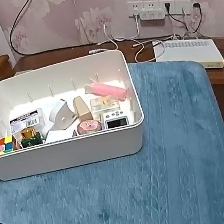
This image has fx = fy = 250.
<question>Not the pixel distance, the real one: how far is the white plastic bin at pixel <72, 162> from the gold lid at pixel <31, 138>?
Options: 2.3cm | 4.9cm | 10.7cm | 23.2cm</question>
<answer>10.7cm</answer>
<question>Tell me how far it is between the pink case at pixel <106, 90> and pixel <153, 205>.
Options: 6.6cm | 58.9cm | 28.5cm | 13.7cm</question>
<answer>28.5cm</answer>
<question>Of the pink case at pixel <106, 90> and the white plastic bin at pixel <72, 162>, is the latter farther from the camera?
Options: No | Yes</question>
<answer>No</answer>
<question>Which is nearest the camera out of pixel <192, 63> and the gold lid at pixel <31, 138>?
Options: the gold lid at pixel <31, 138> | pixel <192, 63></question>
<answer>the gold lid at pixel <31, 138></answer>
